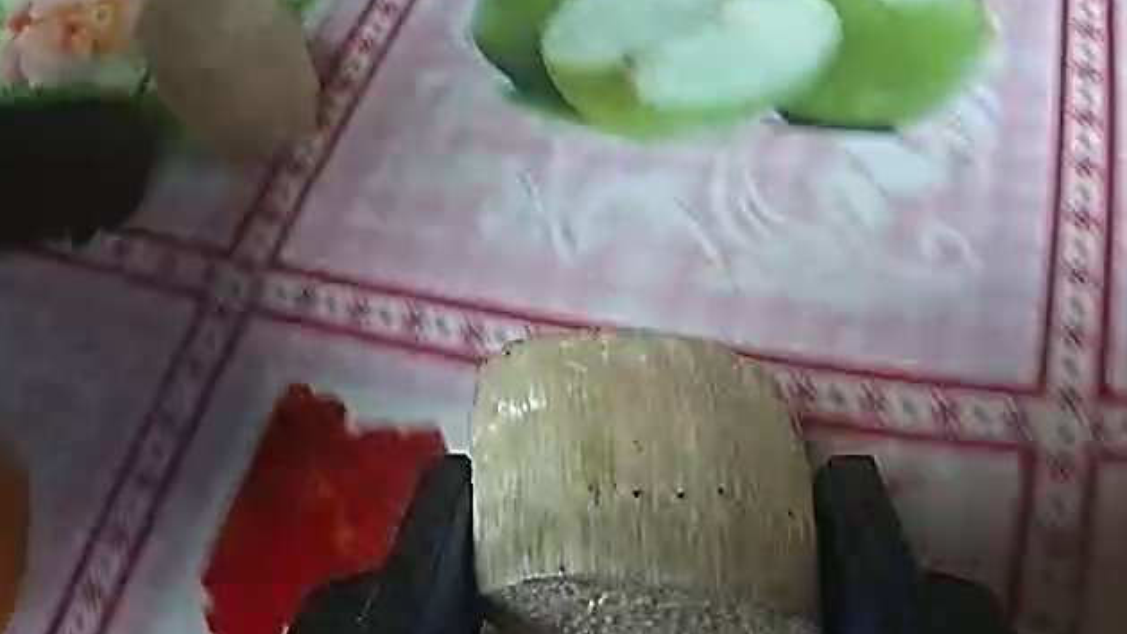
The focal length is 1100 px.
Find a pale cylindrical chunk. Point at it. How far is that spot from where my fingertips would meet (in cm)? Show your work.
Where the fingertips would meet: pixel (644, 505), depth ≈ 12.9 cm
Pale cylindrical chunk: pixel (640, 466), depth ≈ 9.9 cm
Ahead = object depth - fingertip depth = 9.9 - 12.9 = -3.0 cm
Right of the fingertips ≈ -0.1 cm
Down from the fingertips ≈ -1.2 cm
Total distance = √(ahead² + right² + down²) = √((-3.0)² + (-0.1)² + (-1.2)²) = 3.2 cm
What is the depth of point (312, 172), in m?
0.17
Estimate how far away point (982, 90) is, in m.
0.16
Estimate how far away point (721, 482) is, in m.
0.10
